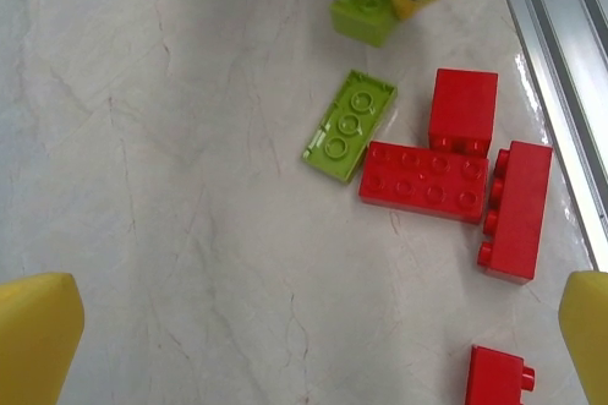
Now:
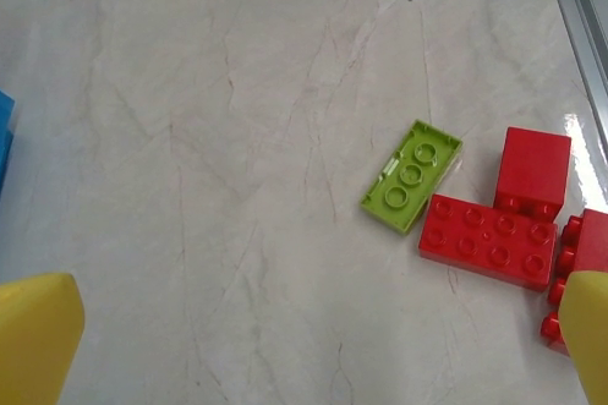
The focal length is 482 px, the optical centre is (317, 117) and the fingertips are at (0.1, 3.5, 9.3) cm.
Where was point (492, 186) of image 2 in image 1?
[426, 128]
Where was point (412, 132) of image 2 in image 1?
[348, 82]
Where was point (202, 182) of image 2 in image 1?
[146, 152]
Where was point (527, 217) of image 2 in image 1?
[459, 154]
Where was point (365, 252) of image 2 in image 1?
[310, 204]
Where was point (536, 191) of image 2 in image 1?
[466, 129]
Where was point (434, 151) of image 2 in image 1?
[370, 98]
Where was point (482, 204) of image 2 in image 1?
[417, 147]
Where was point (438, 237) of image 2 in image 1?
[377, 182]
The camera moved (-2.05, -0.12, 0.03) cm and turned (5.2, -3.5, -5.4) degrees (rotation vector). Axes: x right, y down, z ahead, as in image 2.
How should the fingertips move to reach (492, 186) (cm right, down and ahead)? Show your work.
Match in image 1: (426, 128)
Lens distortion: small
Corrected for the turn = (426, 128) rotated by (-5.2, 3.5, 5.4) degrees = (455, 184)
Shift in x = 455 − 492 = -37 px
Pixels from centre = 455 − 317 = 138 px
Depth = (focal length × move right − pixels from centre × move ahead) ÷ shift = (482 × (-2.05) − 138 × 0.03) ÷ (-37) = (-988.1 − 4.14) ÷ (-37) = -992.24 ÷ (-37) = 26.8 cm
Right of the camera = (x − centre x) × depth ÷ focal length = (492 − 317) × 26.8 ÷ 482 = 9.7 cm
Down from the camera = (y − centre y) × depth ÷ focal length = (186 − 117) × 26.8 ÷ 482 = 3.8 cm
From the fingertips = (right, down, depth) − fingertips = (9.7, 3.8, 26.8) − (0.1, 3.5, 9.3) = (9.6, 0.3, 17.5) cm
Is that point where the fingertips would close? no
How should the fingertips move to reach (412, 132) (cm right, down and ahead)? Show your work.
Match in image 1: (348, 82)
Lens distortion: small
Corrected for the turn = (348, 82) rotated by (-5.2, 3.5, 5.4) degrees = (379, 130)
Shift in x = 379 − 412 = -33 px
Pixels from centre = 379 − 317 = 62 px
Depth = (focal length × move right − pixels from centre × move ahead) ÷ shift = (482 × (-2.05) − 62 × 0.03) ÷ (-33) = (-988.1 − 1.86) ÷ (-33) = -989.96 ÷ (-33) = 30.0 cm
Right of the camera = (x − centre x) × depth ÷ focal length = (412 − 317) × 30.0 ÷ 482 = 5.9 cm
Down from the camera = (y − centre y) × depth ÷ focal length = (132 − 117) × 30.0 ÷ 482 = 0.9 cm
From the fingertips = (right, down, depth) − fingertips = (5.9, 0.9, 30.0) − (0.1, 3.5, 9.3) = (5.8, -2.6, 20.7) cm
Is that point where the fingertips would close? no
